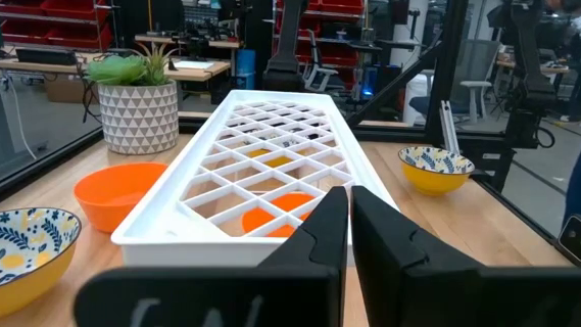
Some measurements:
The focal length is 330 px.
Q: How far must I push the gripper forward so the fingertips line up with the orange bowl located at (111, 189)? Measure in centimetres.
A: Looks like 29 cm.
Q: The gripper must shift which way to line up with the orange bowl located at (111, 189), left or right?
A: I'm going with left.
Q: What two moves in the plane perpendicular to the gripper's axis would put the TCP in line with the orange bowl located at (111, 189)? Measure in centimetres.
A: It's 29 cm to the left and 15 cm down.
